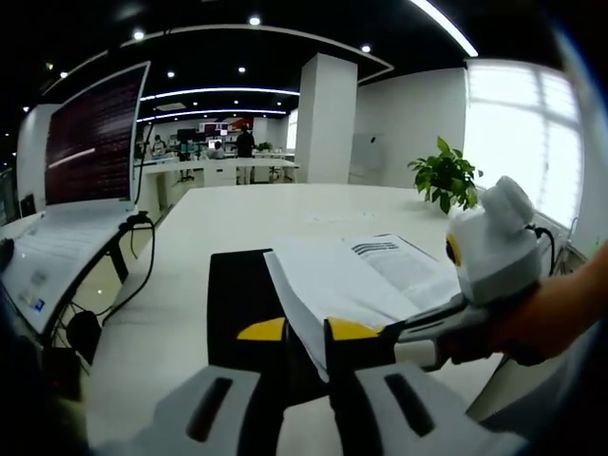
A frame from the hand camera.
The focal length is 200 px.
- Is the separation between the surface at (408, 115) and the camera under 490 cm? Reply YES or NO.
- YES
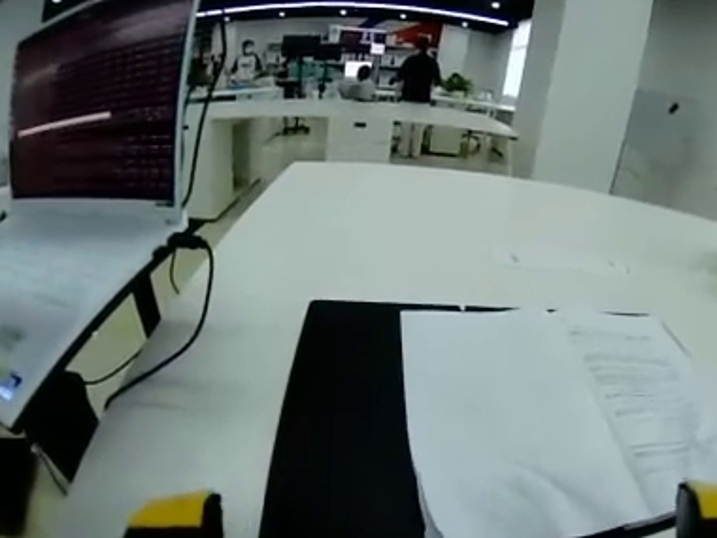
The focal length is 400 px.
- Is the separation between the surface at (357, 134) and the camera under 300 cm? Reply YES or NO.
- YES
